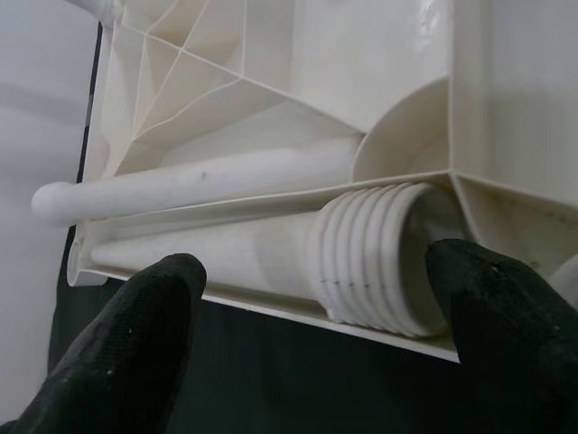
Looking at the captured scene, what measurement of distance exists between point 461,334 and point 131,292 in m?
0.070

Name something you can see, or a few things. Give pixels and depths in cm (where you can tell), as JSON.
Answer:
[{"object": "loose leg", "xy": [261, 254], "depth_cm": 13.5}, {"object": "upturned tabletop", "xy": [298, 53]}]

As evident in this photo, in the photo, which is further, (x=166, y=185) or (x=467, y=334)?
(x=166, y=185)

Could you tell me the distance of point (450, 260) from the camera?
0.083m

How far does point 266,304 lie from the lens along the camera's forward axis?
143mm

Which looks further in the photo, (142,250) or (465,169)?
(142,250)

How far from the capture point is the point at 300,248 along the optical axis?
0.391ft

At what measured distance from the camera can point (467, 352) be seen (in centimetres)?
7.8

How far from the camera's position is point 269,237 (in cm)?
13.5

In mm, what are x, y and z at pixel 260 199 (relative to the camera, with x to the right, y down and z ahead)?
(-13, -8, 146)

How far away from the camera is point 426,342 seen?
0.094m

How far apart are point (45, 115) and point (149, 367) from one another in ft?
2.111

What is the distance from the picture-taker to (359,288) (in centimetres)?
9.7

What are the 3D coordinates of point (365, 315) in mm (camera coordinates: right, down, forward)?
(20, 27, 101)

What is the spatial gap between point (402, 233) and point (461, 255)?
0.015 metres

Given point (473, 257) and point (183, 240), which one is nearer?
point (473, 257)

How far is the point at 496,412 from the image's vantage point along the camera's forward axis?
7.0 cm
